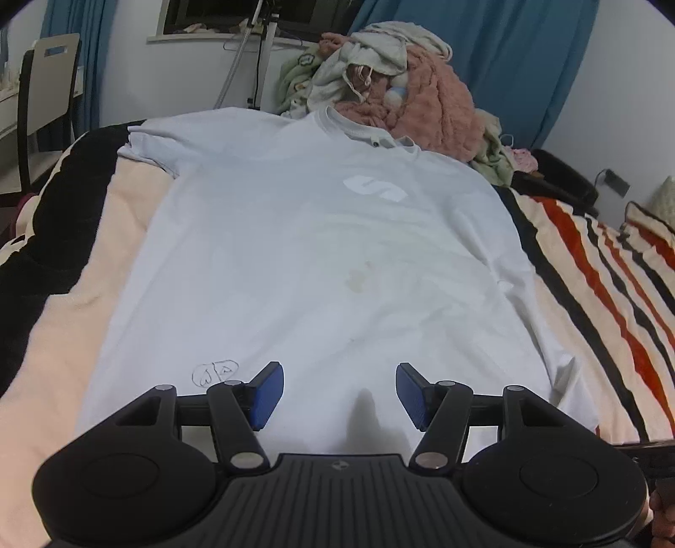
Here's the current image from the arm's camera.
Looking at this photo, what's the depth of the spot at pixel x=532, y=209 (inches)? Digits only.
Answer: 25.5
whats closer to the camera the spot at pixel x=130, y=162 or the spot at pixel x=132, y=237
Answer: spot at pixel x=132, y=237
Which of the spot at pixel x=407, y=339 and the spot at pixel x=137, y=525 is at the greater distance from the camera?
Answer: spot at pixel x=407, y=339
When you look at this photo, can you tell me which of the two, the spot at pixel x=236, y=90 or the spot at pixel x=147, y=442, is positioned farther away from the camera that took it?
Answer: spot at pixel x=236, y=90
How far does the spot at pixel x=147, y=442 sit from the spot at pixel x=132, y=237 (inches)? Digits only.
Answer: 11.1
